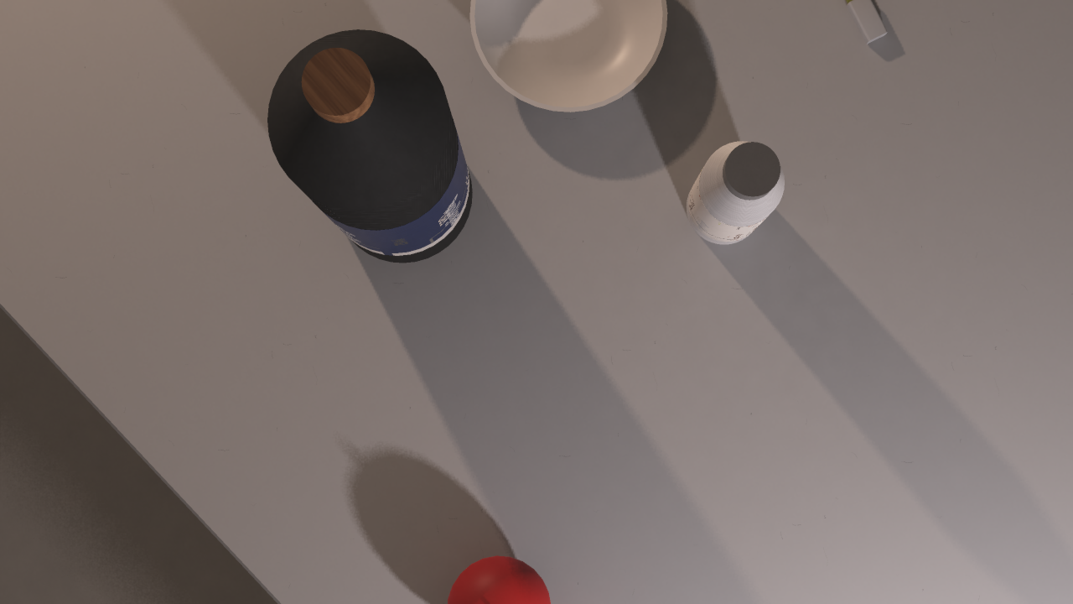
Camera-to-bottle at (x=735, y=192) range? Use cm. Format: JSON
Answer: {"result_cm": 84.6}
Camera-to-pixel (x=384, y=239) range? Use cm. Format: JSON
Answer: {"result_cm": 86.3}
Camera-to-pixel (x=579, y=55) range? Use cm. Format: JSON
Answer: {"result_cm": 98.7}
Camera-to-pixel (x=193, y=533) range? Use cm. Format: JSON
Answer: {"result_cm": 180.5}
Camera-to-pixel (x=458, y=234) range? Use cm. Format: JSON
Answer: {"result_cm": 97.8}
Camera-to-pixel (x=749, y=166) range? Use cm. Format: JSON
Answer: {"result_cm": 84.2}
How far away from the viewer does pixel (x=253, y=157) sit? Use cm. Format: JSON
Answer: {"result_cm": 98.7}
